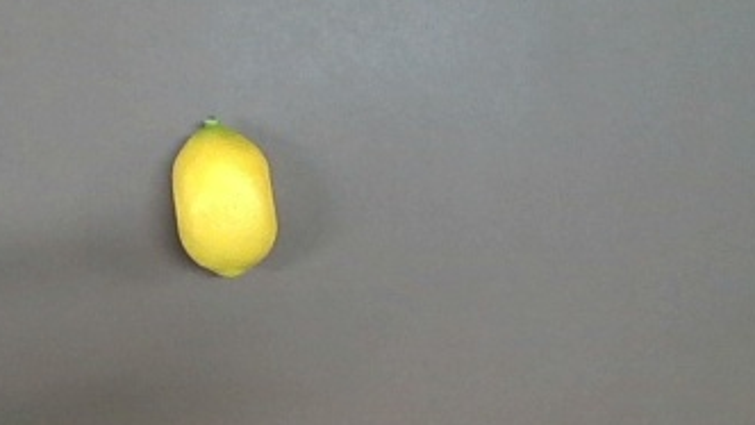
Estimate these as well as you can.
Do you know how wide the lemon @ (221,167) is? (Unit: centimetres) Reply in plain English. My estimate is 5.4 cm.
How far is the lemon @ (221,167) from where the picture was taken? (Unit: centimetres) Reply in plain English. 49.3 cm.
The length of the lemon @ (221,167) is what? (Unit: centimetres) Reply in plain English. Probably 9.4 cm.
